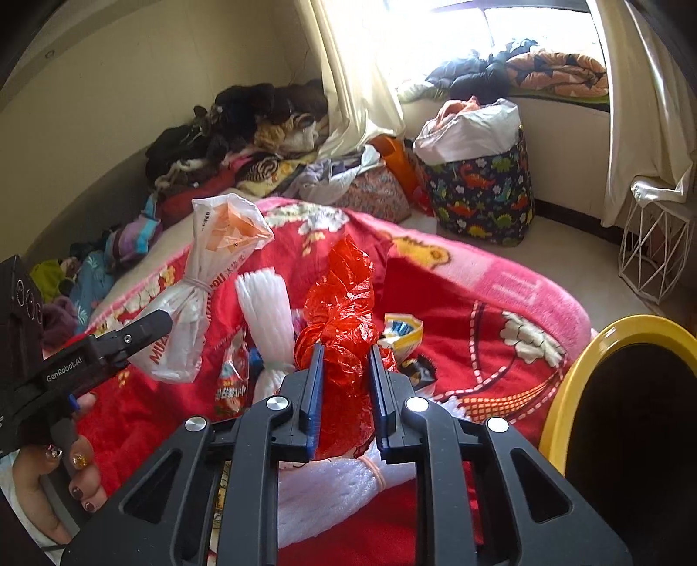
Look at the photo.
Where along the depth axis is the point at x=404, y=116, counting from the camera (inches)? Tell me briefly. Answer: Looks like 55.5 in.
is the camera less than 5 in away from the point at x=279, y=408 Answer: yes
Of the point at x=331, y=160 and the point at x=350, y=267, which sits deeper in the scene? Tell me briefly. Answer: The point at x=331, y=160 is more distant.
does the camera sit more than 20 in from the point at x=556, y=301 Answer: no
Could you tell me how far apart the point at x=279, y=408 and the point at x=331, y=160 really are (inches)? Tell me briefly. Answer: They're about 60.0 in apart.
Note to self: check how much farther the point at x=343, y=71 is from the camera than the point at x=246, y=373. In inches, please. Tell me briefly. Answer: 40.3 in.
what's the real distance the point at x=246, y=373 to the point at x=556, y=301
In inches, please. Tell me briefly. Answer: They're about 13.0 in apart.
